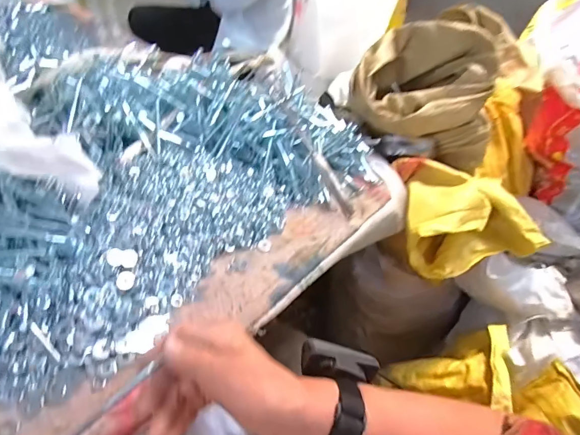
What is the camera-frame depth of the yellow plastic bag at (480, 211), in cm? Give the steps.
Edges: (404, 240), (549, 240)
Real span parallel to the image plane ≈ 24.7 cm
Span in the image = 549 − 404 = 145 px
Focal length ≈ 370 px
Distance = focal length × real span / span in the image = 370 × 24.7 / 145 = 63.0 cm
